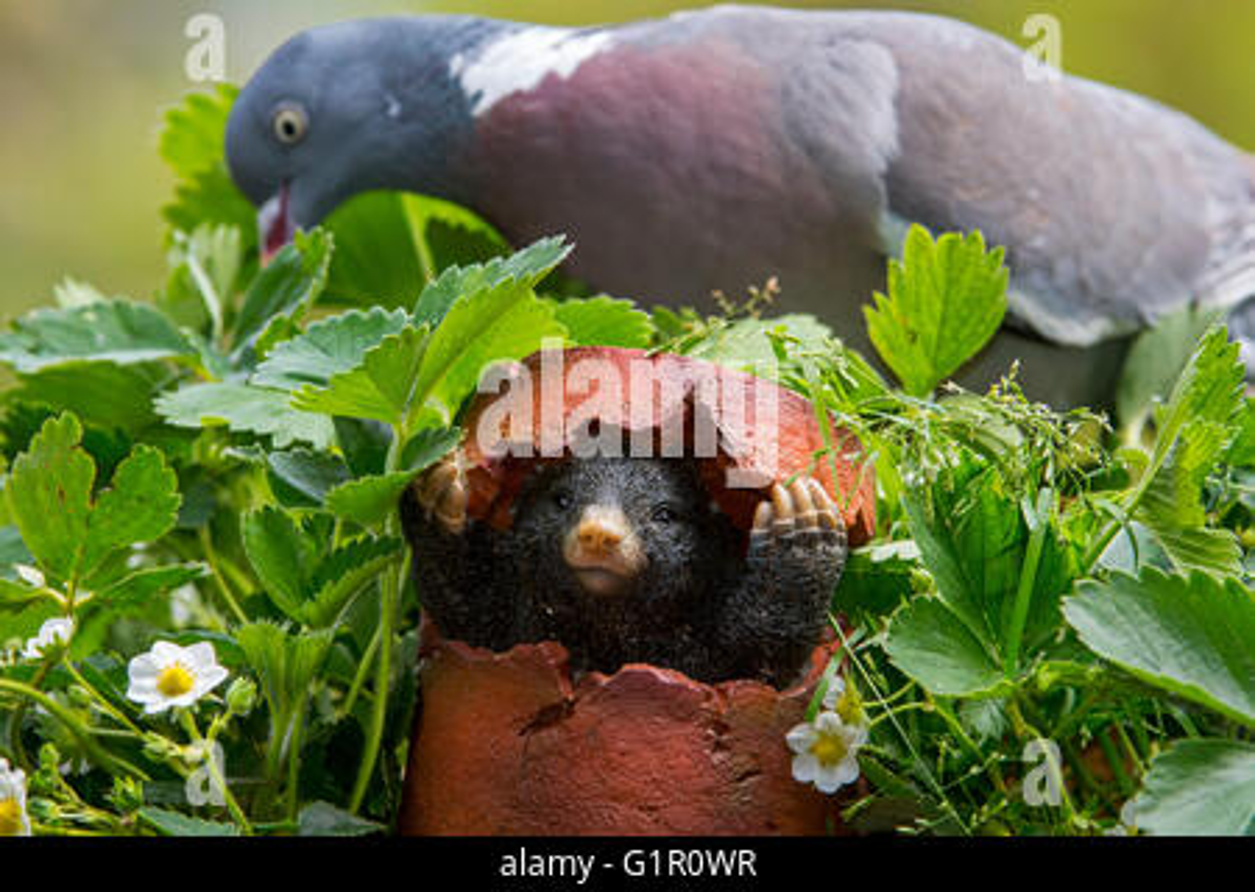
From the viewpoint of this photo, pixel (71,517) is 58.6 cm away.
The camera is separated from the mole figurine by 58.3 cm.
The distance separating the broken terracotta flower pot located at (628,712) and the mole figurine located at (631,567) is roughly 3.8 cm.
The broken terracotta flower pot located at (628,712) appears at a camera distance of 57.9 cm.
The distance between the camera and pixel (846,667) comes out to 59.2 cm.
The distance separating pixel (71,517) and pixel (846,667) is roughly 21.1 cm.
